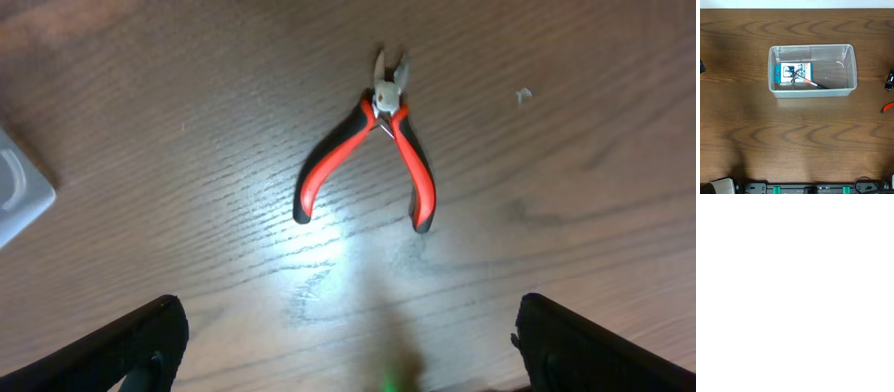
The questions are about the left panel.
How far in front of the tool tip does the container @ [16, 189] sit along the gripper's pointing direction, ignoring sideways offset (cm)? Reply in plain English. The fingertips would come level with the container @ [16, 189] after a forward move of 11.1 centimeters.
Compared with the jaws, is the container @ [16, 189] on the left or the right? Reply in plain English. Measured against the claw, the container @ [16, 189] lies left.
